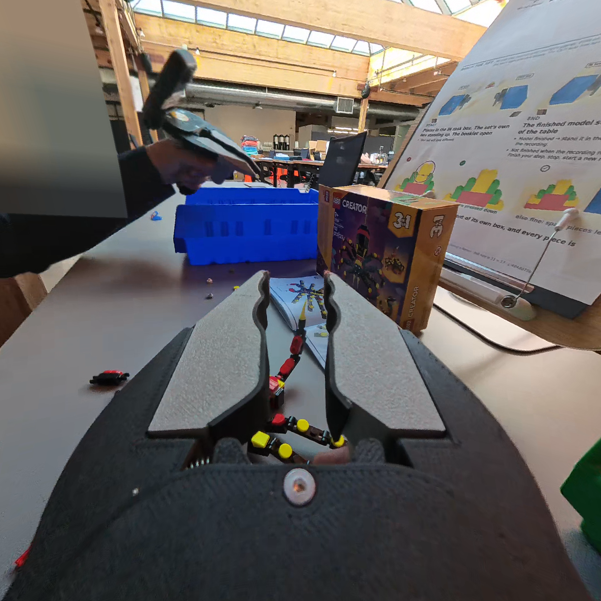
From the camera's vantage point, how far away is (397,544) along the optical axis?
0.142ft

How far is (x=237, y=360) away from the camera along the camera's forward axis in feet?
0.27

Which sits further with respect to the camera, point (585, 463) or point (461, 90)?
point (461, 90)

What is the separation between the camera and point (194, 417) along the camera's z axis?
0.07m

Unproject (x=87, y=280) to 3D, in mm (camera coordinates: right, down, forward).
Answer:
(-311, -28, 394)

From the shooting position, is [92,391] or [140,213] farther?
[140,213]

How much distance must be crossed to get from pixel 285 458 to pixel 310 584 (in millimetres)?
133

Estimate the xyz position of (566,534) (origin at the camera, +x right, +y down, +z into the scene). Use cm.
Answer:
(14.6, 12.8, 15.0)

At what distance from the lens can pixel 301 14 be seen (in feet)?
14.05

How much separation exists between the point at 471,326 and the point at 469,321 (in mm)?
14

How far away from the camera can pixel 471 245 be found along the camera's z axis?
0.962 feet

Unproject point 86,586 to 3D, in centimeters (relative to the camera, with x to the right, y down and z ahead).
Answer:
(-3.1, 4.1, 3.8)

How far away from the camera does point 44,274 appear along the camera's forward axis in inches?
56.02

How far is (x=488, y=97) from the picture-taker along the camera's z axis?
0.33 metres

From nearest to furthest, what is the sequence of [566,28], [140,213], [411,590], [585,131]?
[411,590]
[585,131]
[566,28]
[140,213]

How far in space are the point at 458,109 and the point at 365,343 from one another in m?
0.42

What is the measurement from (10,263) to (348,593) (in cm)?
55.1

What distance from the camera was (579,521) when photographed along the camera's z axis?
15.6 cm

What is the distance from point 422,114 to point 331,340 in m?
0.46

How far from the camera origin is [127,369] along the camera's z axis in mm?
243

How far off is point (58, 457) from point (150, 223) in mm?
656

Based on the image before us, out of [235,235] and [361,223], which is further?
[235,235]

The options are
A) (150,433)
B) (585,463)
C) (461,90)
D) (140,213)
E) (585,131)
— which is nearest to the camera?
(150,433)
